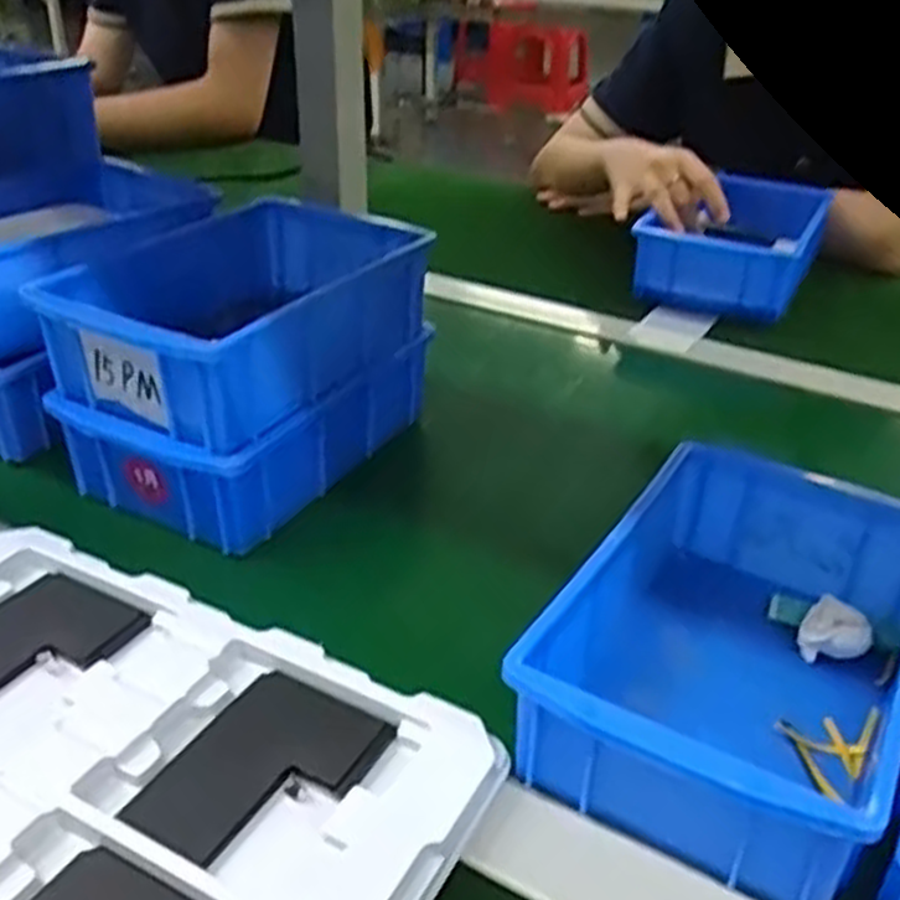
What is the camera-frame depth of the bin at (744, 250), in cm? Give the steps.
Opposite edges: (631, 232), (824, 232)
Physical span across the view ≈ 16.9 cm
Span in the image = 824 − 631 = 193 px
Focal length ≈ 960 px
Distance from the camera = focal length × physical span / span in the image = 960 × 16.9 / 193 = 84.1 cm
